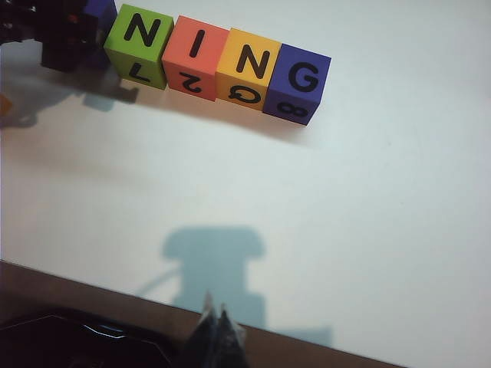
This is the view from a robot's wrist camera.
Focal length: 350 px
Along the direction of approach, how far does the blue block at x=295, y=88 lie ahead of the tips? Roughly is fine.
27 cm along the approach axis.
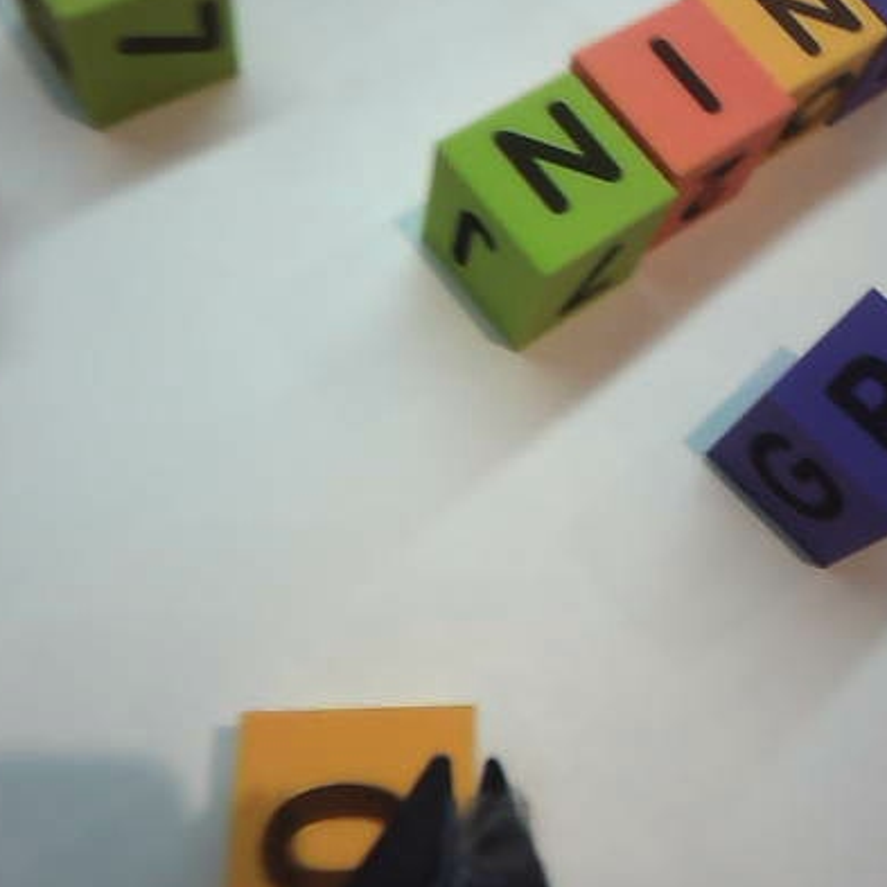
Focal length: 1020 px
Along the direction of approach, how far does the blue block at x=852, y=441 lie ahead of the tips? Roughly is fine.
17 cm along the approach axis.
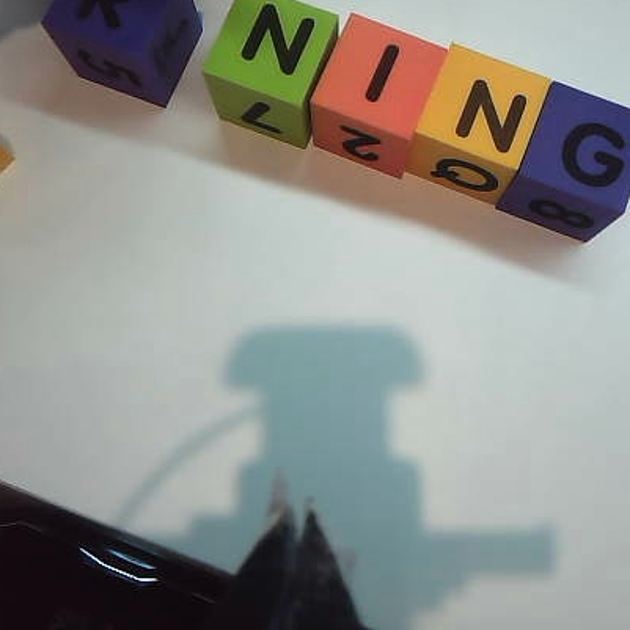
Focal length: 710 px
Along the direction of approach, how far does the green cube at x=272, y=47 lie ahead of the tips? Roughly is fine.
28 cm along the approach axis.
